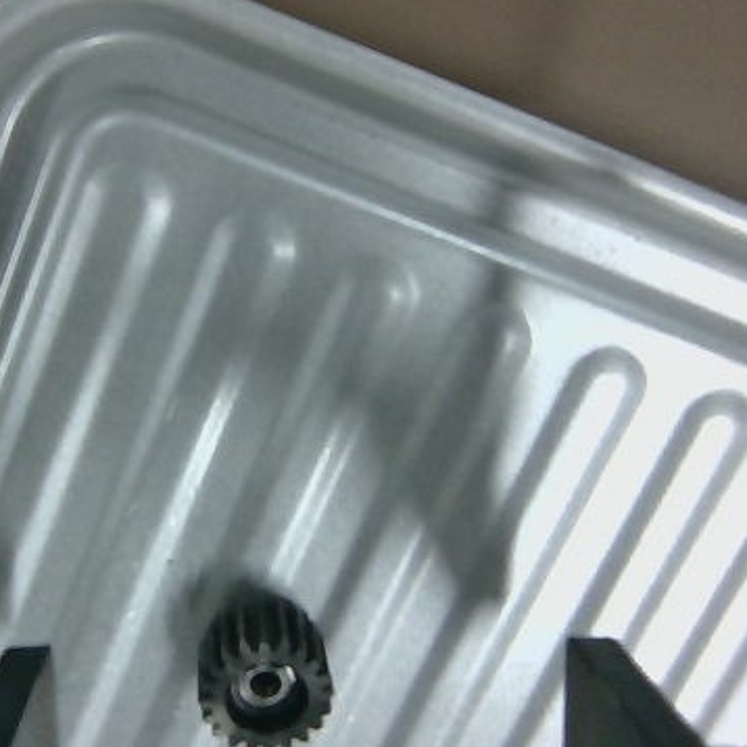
What distance separates the gear near (x=263, y=679) from the camera? A rough figure will do. Spell it out.
Sixteen centimetres.
